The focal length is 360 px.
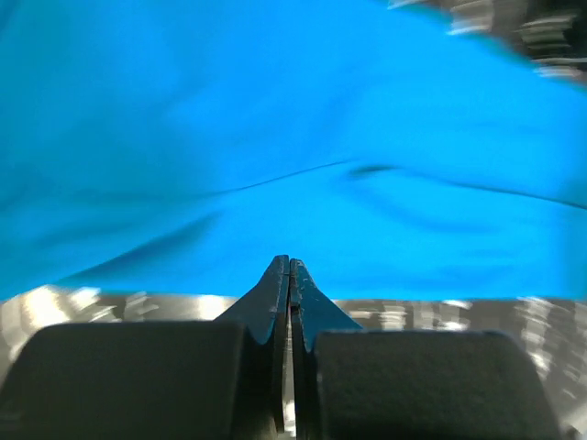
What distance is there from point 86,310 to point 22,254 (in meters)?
0.044

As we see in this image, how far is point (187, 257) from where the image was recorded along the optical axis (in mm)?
203

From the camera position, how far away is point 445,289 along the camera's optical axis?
0.313 meters

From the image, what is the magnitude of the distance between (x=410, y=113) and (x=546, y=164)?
185mm

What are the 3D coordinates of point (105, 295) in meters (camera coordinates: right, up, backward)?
(-0.107, -0.041, -0.200)

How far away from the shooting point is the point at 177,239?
0.200 metres

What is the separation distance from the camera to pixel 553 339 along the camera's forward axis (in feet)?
1.422

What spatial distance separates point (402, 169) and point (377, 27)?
98 millimetres

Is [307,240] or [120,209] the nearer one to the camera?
[120,209]

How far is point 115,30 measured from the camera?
170 millimetres

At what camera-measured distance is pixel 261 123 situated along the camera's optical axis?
8.19 inches

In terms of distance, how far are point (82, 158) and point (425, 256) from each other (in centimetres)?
24.6

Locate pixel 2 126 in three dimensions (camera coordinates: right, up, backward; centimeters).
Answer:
(-13.5, 4.5, -16.3)

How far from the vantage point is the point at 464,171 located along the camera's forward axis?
0.975 feet

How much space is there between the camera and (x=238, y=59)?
19.6cm

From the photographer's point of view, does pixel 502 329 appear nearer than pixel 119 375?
No

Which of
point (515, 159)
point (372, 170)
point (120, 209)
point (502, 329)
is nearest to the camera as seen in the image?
point (120, 209)

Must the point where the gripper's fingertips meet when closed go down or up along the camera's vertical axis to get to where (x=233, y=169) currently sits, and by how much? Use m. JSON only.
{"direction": "up", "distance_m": 0.050}

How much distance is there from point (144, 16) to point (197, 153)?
70mm

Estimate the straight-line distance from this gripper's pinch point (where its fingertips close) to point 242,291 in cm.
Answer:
8.1

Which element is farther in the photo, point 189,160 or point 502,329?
point 502,329

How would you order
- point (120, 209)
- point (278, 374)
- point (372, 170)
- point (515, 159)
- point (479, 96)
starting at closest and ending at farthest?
point (278, 374) → point (120, 209) → point (372, 170) → point (479, 96) → point (515, 159)

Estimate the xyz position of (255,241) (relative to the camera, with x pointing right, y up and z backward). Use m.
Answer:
(-0.024, -0.011, -0.217)

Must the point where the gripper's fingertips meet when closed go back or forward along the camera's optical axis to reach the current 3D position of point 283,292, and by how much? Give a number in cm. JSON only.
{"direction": "back", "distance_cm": 4.4}

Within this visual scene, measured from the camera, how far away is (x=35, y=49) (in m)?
0.161

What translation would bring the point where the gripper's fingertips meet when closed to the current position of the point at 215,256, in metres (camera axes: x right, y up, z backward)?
(-0.044, 0.000, -0.059)

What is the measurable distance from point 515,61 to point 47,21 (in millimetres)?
336
